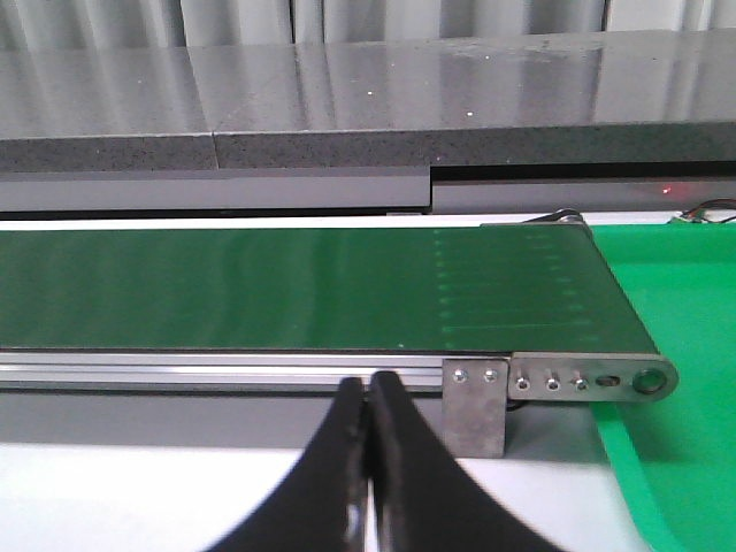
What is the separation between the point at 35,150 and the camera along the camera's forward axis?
59.8 centimetres

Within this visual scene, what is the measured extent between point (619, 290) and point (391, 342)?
142mm

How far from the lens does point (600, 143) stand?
0.544m

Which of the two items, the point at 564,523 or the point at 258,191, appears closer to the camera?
the point at 564,523

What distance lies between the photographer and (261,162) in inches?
22.92

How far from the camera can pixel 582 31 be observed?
3.650 feet

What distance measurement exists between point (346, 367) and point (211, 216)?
1.259ft

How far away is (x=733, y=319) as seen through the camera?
0.416m

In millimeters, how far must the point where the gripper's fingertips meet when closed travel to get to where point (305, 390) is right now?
208

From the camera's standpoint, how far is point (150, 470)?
1.059 ft

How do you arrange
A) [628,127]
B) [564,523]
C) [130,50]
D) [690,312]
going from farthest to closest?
[130,50] → [628,127] → [690,312] → [564,523]

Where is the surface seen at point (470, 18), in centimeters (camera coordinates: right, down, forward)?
(21.4, -48.9, 114.4)

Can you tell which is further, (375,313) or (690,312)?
(690,312)

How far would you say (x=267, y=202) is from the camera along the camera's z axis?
618mm

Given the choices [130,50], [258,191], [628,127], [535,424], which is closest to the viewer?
[535,424]

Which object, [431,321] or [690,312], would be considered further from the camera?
[690,312]

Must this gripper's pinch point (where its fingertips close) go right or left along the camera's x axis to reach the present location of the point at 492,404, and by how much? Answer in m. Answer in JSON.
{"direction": "right", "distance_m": 0.065}

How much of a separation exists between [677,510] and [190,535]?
243 millimetres

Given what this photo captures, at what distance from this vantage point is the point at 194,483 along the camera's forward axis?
31.4cm

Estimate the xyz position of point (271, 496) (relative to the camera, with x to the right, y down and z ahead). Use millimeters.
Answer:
(-12, 30, 73)

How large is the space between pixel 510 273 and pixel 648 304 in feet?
0.495

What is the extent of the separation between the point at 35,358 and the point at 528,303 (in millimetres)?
276

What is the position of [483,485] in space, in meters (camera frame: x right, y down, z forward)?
(0.064, 0.119, 0.305)

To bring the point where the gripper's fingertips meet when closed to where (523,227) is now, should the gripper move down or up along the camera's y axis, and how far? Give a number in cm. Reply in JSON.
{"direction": "up", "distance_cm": 5.8}

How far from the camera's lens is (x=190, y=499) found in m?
0.305

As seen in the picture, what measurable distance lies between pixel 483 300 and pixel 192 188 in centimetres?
39.5

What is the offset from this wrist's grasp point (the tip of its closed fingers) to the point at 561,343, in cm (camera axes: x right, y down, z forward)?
(9.9, 1.0, 17.6)
